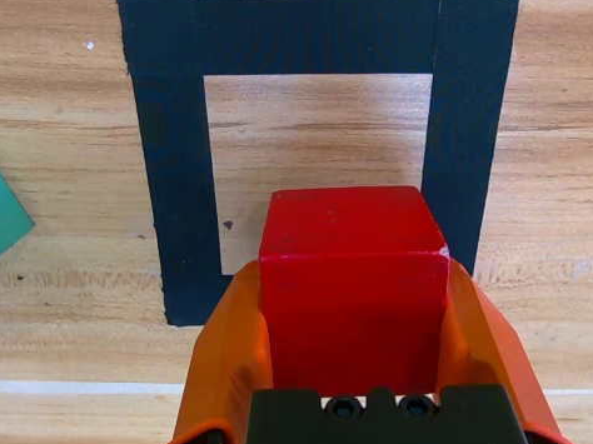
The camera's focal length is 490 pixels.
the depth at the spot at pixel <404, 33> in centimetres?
13.0 centimeters

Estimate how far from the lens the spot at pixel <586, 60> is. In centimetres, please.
12.9 centimeters

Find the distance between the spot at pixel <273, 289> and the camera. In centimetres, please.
10.9 centimeters

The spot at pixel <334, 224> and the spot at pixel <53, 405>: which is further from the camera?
The spot at pixel <53, 405>

